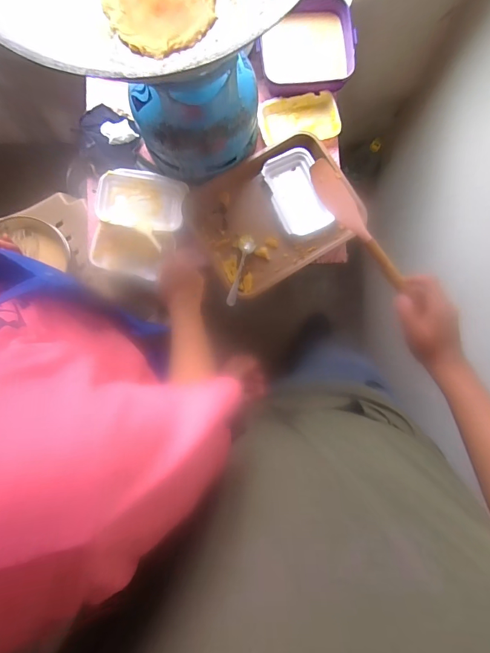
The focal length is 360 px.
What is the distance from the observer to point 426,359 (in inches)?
19.94

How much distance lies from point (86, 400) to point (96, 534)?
0.060 m

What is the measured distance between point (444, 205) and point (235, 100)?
66.6cm

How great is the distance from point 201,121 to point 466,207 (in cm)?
70.8

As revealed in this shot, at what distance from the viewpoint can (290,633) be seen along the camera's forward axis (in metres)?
0.179

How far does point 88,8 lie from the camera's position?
1.699 feet

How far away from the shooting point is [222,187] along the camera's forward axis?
2.790 ft

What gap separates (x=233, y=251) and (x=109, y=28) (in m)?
0.445

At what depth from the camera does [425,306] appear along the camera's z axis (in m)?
0.498

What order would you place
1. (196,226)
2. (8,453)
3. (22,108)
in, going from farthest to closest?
(22,108) > (196,226) > (8,453)

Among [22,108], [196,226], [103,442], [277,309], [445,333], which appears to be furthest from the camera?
[22,108]

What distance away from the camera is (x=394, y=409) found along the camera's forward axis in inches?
19.63

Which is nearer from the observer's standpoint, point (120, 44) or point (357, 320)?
point (120, 44)

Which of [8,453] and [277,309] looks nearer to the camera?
[8,453]

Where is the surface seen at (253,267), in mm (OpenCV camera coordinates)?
(19, -137, 827)

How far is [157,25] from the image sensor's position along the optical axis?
0.508m

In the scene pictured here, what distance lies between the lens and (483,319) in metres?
0.863

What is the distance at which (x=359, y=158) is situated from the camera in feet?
4.791

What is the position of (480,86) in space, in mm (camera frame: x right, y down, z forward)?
(586, -598, 884)

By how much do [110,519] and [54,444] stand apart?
40 millimetres

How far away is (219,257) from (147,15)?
0.430 metres

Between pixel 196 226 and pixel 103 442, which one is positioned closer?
pixel 103 442

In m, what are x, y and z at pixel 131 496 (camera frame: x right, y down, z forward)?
(-0.053, 0.079, 0.165)
